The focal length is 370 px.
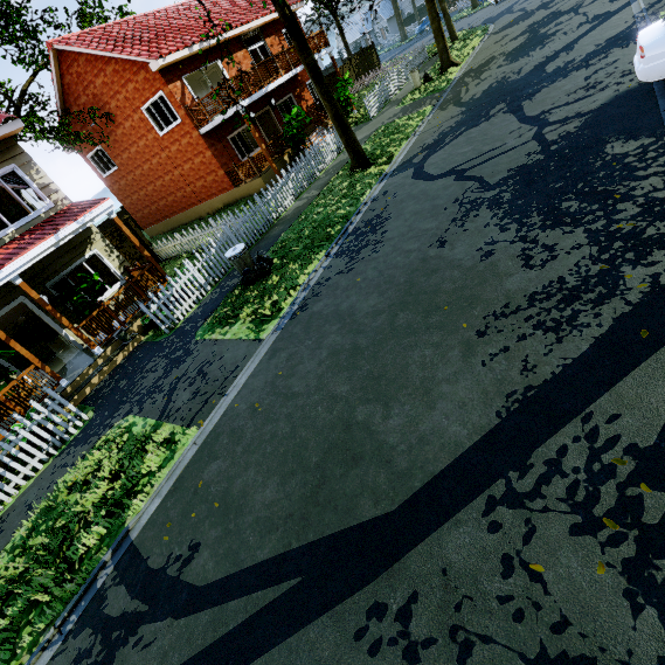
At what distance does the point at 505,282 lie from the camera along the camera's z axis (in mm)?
5728

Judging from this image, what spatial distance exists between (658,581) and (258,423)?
489 centimetres

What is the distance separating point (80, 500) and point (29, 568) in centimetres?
114

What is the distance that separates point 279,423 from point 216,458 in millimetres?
1171

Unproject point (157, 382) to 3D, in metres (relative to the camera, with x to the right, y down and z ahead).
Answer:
(-4.10, 1.18, 8.73)

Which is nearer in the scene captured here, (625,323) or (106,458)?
(625,323)

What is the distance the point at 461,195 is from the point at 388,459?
670 cm

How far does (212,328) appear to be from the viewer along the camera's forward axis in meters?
9.60

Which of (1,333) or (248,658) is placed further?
(1,333)

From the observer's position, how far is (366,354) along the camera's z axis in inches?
237

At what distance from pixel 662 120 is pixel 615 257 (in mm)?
4261

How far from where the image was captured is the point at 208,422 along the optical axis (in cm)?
679

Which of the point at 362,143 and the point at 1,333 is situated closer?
the point at 1,333

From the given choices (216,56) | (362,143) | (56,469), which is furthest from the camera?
(216,56)

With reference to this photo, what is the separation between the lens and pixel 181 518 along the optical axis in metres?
5.31

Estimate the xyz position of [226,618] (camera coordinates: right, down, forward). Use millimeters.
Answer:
(-1117, 3008, 3921)

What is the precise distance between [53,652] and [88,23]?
101ft

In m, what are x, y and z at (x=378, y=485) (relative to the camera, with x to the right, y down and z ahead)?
(0.51, 1.73, 4.22)

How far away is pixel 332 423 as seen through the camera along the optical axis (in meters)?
5.26

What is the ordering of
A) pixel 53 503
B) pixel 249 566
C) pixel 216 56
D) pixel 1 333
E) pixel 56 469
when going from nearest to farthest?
1. pixel 249 566
2. pixel 53 503
3. pixel 56 469
4. pixel 1 333
5. pixel 216 56

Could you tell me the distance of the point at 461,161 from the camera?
10.2 meters

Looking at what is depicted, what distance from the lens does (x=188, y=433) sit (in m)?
6.65

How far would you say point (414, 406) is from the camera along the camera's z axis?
4801 mm
